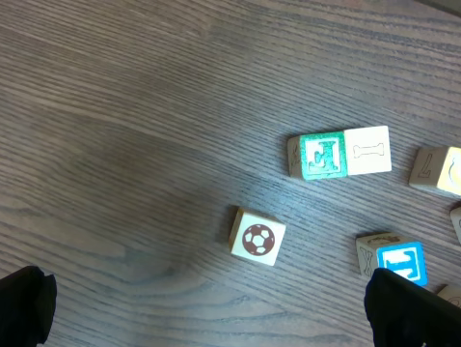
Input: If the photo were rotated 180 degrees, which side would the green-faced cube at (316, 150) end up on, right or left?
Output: Left.
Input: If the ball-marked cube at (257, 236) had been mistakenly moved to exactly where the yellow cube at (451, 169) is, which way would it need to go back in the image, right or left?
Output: Left.
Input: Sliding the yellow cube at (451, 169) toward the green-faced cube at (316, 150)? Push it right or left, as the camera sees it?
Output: Left.
